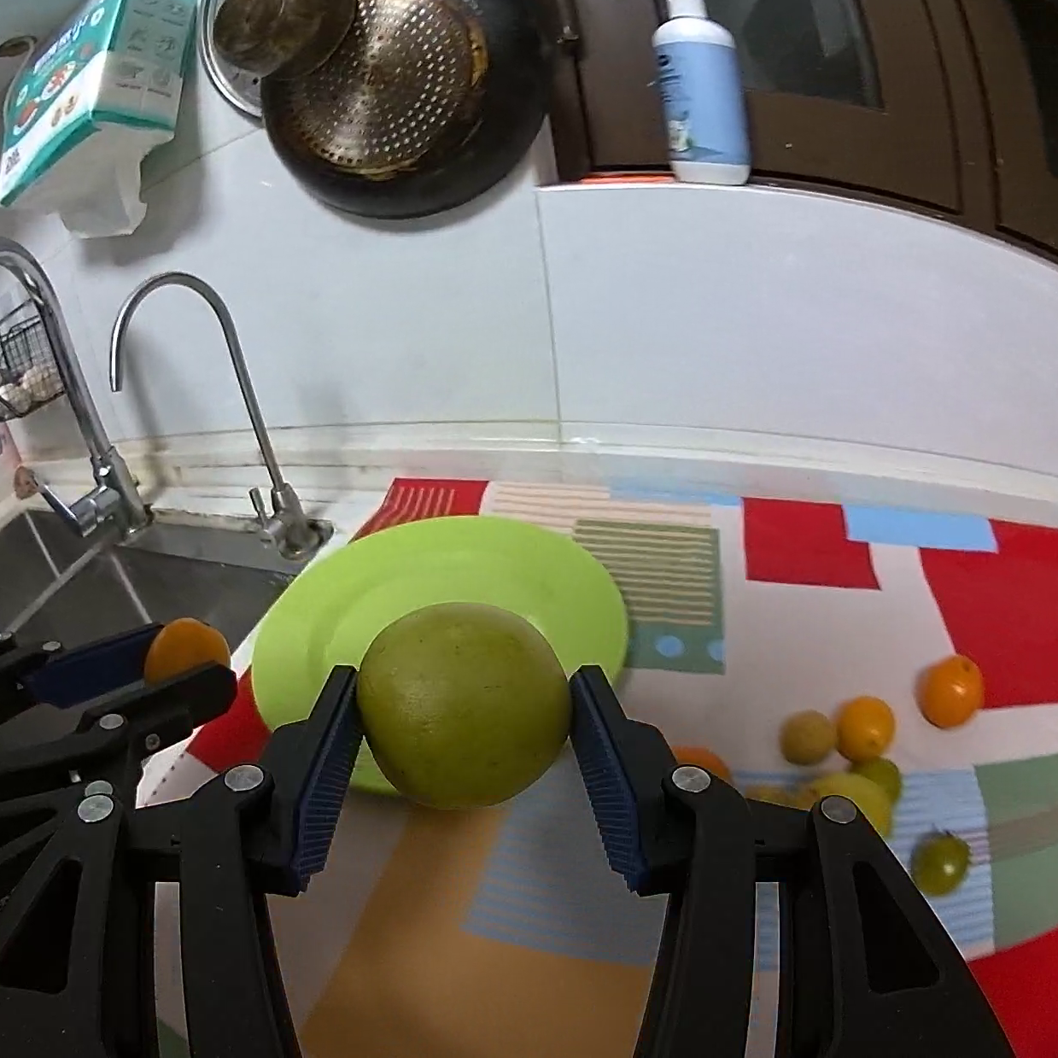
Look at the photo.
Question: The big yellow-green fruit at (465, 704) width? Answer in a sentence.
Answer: My estimate is 43 millimetres.

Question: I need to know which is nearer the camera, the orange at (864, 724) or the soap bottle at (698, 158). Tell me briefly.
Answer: Going with the orange.

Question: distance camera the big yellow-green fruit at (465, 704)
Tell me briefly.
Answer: Depth: 95 millimetres.

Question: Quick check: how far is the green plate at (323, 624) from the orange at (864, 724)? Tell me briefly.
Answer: 315 millimetres

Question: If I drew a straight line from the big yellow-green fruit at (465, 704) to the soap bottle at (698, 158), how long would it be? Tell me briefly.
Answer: 372 millimetres or so.

